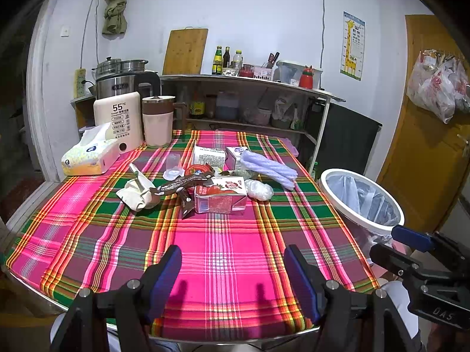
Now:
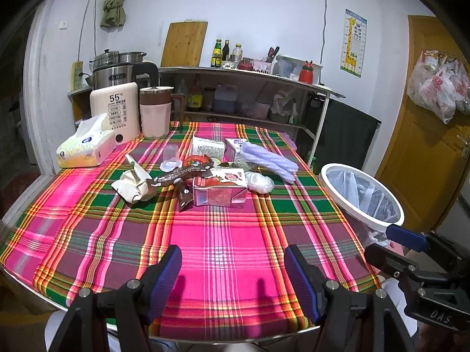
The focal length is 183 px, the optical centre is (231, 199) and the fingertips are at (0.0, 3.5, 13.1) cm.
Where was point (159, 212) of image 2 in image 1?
[162, 219]
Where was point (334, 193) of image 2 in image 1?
[333, 198]
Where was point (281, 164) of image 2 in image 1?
[280, 171]
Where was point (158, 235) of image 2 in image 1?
[162, 241]
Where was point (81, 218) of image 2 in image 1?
[87, 225]
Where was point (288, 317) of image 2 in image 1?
[285, 319]
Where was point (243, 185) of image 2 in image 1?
[242, 193]
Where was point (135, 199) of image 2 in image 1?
[139, 207]
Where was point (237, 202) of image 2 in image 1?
[237, 209]
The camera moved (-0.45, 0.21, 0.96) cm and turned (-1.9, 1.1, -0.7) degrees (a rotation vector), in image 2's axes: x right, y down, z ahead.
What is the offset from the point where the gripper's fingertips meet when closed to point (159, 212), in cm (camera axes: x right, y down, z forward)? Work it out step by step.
Match in image 1: (162, 219)
Lens distortion: small
With the camera's turn undone = (162, 219) rotated by (1.9, -1.1, 0.7) degrees = (158, 212)
Parallax in x = 158 - 159 = -1 px, too small to triangulate
Estimated depth ~ 23.0 cm
Right of the camera ~ -9.7 cm
Down from the camera ~ 1.7 cm
Offset = (right, down, depth) - fingertips = (-9.7, 1.7, 23.0) - (0.0, 3.5, 13.1) = (-9.7, -1.8, 9.9) cm
If I closed now, would that point be between the fingertips? no
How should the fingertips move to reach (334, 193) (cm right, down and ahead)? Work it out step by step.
Match in image 1: (333, 198)
Lens distortion: too large to triangulate
Estimated depth ~ 30.6 cm
Right of the camera ~ 19.3 cm
Down from the camera ~ -1.1 cm
Offset = (right, down, depth) - fingertips = (19.3, -1.1, 30.6) - (0.0, 3.5, 13.1) = (19.3, -4.6, 17.5) cm
If I closed now, would that point be between the fingertips? no
